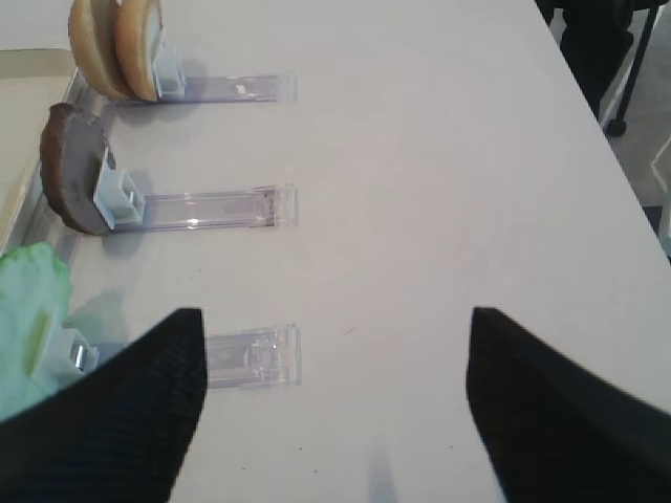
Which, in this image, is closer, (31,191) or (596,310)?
(596,310)

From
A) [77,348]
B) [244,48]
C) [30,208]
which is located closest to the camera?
[77,348]

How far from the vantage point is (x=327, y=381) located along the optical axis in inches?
12.62

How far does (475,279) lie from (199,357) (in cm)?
28.1

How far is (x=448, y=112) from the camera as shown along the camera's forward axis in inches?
18.66

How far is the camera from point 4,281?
273 mm

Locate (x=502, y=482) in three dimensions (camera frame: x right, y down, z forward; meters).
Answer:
(0.033, 0.049, 0.103)

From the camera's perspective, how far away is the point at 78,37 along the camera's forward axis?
15.59 inches

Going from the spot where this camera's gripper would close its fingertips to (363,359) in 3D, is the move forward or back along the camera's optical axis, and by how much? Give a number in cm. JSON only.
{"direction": "forward", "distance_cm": 20.7}

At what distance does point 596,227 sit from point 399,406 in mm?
211

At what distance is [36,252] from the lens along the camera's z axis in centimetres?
29.1

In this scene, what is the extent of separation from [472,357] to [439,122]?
37.7 cm

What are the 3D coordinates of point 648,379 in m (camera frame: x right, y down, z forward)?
(0.194, 0.090, 0.323)

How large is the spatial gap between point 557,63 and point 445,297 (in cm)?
30.7

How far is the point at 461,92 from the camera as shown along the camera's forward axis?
0.492 m

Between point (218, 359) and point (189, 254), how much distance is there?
89mm

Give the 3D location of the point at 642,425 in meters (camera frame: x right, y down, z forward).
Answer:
(0.041, 0.026, 0.070)

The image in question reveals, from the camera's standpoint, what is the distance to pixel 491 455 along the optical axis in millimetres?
109

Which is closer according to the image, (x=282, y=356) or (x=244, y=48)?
(x=282, y=356)

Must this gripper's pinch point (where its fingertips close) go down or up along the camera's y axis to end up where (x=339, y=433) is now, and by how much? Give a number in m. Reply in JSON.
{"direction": "down", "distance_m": 0.091}

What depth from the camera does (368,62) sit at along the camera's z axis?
52.0 cm

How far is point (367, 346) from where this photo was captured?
1.100 feet

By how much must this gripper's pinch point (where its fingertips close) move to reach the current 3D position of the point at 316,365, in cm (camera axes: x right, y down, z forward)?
(-1.4, 5.8, 20.5)

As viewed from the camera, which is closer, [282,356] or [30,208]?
[282,356]

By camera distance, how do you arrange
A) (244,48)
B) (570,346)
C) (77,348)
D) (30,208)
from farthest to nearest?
1. (244,48)
2. (30,208)
3. (570,346)
4. (77,348)

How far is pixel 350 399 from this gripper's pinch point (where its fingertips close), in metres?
0.206

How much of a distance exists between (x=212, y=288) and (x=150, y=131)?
0.590 ft
